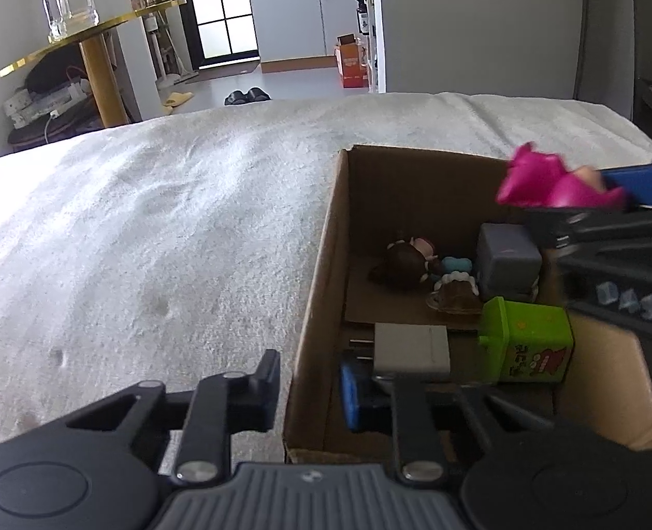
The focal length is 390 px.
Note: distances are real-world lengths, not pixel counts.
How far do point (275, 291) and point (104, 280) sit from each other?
16.6 cm

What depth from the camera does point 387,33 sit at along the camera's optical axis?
4.102ft

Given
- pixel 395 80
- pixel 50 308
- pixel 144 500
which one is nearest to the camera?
pixel 144 500

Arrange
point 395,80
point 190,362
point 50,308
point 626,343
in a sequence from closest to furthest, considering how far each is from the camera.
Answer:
1. point 626,343
2. point 190,362
3. point 50,308
4. point 395,80

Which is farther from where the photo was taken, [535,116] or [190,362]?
[535,116]

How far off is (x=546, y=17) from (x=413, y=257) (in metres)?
1.55

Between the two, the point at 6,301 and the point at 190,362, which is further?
the point at 6,301

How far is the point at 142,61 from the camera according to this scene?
1.42 meters

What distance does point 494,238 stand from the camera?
23.2 centimetres

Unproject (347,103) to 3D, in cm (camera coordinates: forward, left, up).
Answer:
(59.6, -3.7, 26.5)

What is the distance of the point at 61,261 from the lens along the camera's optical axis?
1.118ft

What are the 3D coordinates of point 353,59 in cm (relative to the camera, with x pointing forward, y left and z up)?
(183.4, -15.8, 109.0)

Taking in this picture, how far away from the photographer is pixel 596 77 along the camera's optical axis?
113.9cm

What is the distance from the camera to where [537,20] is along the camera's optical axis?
1.13 metres

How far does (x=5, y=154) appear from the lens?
1045 millimetres

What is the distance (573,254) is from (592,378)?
96 mm

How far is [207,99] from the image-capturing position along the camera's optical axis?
6.943 ft

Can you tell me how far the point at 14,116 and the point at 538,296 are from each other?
5.482ft

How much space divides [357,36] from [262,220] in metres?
1.92

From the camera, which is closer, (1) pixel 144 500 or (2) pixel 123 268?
(1) pixel 144 500

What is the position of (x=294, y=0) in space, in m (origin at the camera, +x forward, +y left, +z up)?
(2.045, 0.184, 1.697)

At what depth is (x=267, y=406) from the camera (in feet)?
0.31

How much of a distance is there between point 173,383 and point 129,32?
5.445 ft
